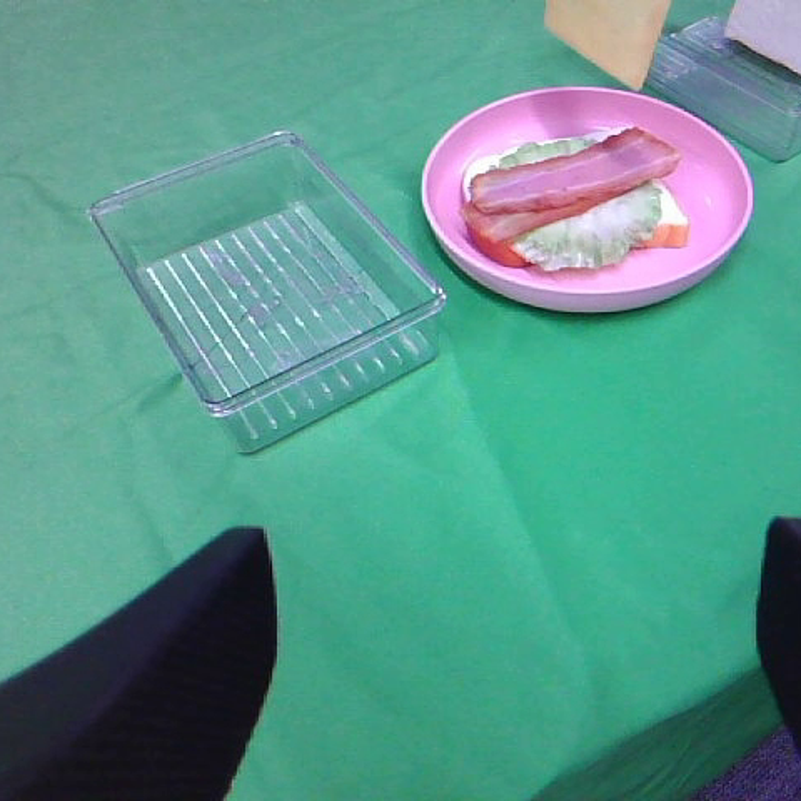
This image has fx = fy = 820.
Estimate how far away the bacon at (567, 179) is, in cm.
54.0
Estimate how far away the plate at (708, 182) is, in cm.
51.8
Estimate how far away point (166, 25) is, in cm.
72.0
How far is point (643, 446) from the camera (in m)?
0.431
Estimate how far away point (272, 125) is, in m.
0.622
